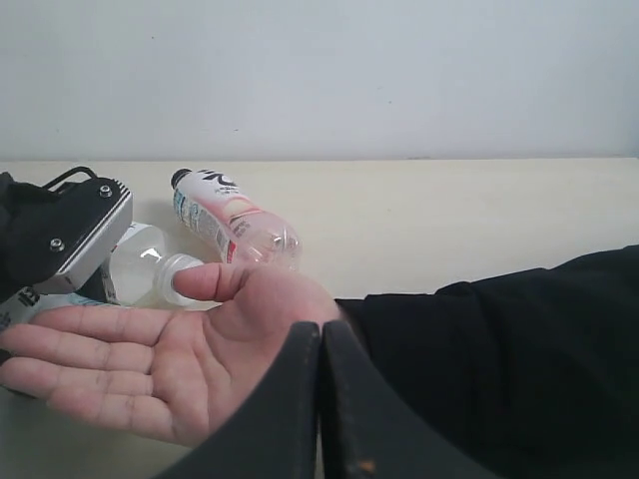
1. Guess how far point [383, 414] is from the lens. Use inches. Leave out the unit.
3.0
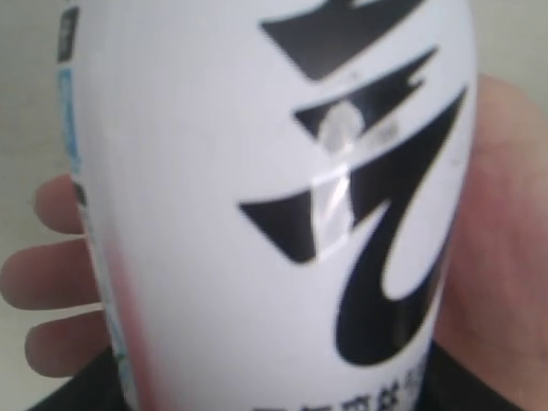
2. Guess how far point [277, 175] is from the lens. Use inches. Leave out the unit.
2.3
